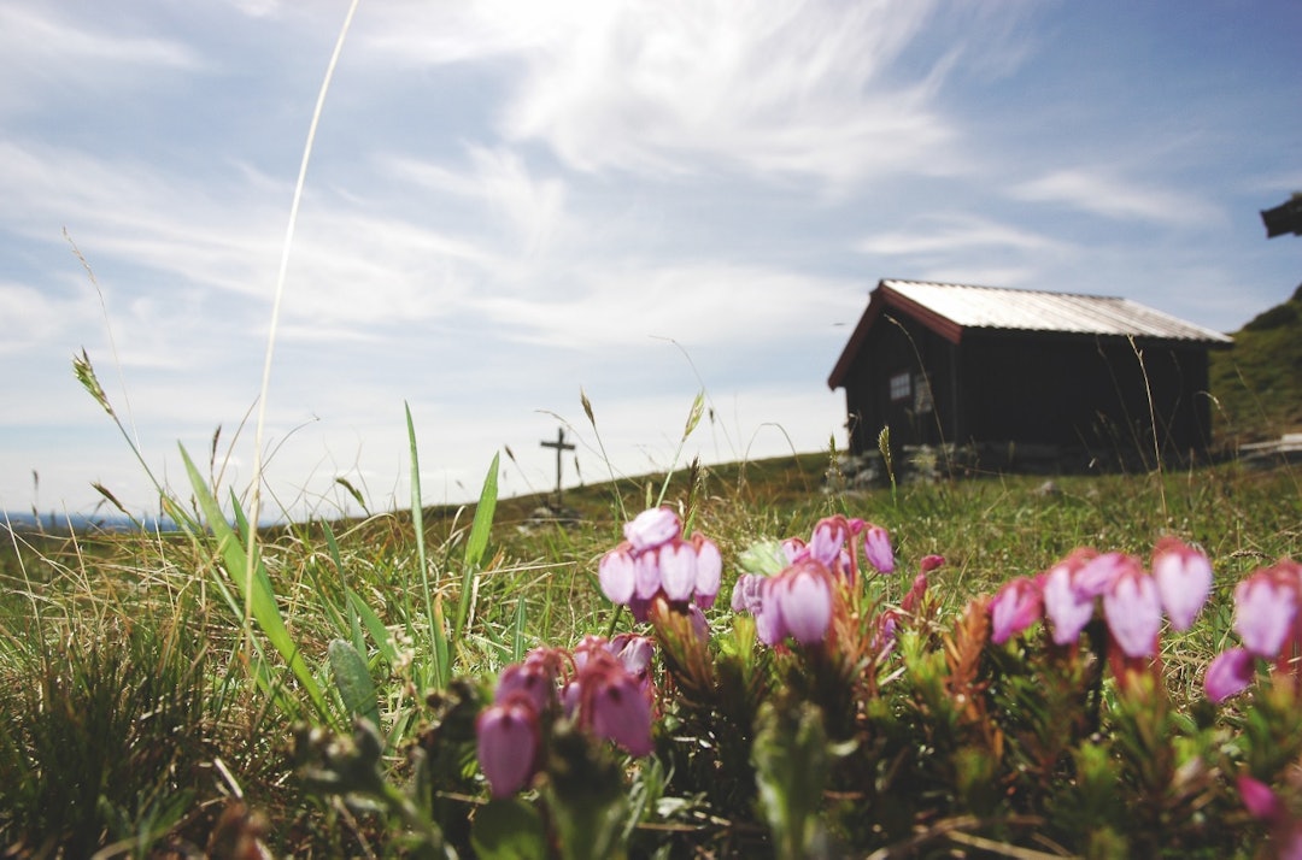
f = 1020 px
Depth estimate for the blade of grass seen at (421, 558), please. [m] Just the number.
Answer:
0.28
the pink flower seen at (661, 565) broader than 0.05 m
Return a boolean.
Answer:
false
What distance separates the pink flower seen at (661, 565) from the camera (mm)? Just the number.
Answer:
232
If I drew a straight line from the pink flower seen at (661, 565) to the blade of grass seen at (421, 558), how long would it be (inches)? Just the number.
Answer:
3
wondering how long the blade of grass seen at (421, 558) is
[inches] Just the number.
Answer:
3
